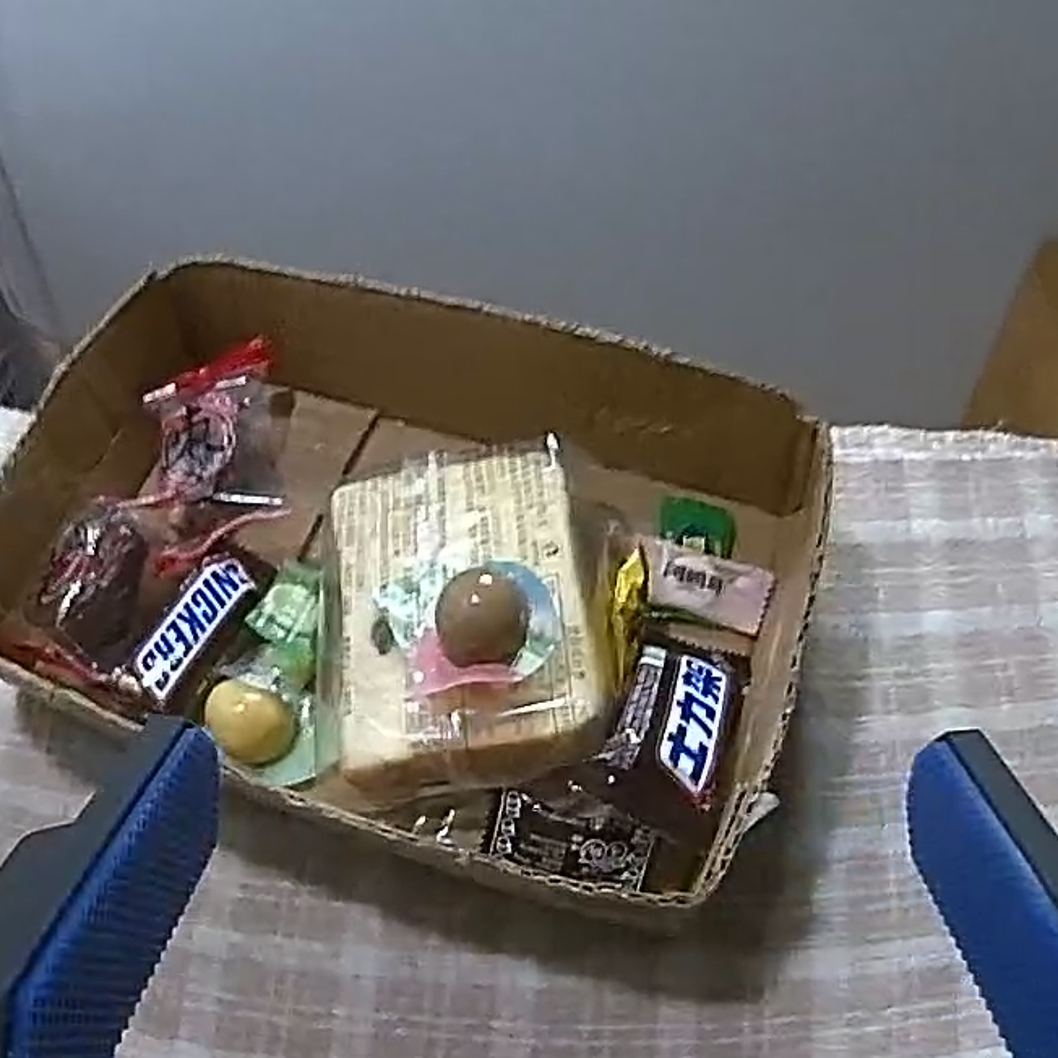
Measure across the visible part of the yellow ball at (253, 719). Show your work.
Real span ≈ 3.1 cm
Edges: (228, 677), (280, 762)
Apparent span = √((280 − 228)² + (762 − 677)²) = 100 px
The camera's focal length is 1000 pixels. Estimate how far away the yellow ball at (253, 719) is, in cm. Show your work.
Distance from the camera = focal length × real span / apparent span = 1000 × 3.1 / 100 = 31.0 cm
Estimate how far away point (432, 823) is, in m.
0.28
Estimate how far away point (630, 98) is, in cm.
71.5
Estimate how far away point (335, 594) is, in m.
0.31
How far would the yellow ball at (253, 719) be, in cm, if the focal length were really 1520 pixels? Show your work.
Distance from the camera = focal length × real span / apparent span = 1520 × 3.1 / 100 = 47.1 cm
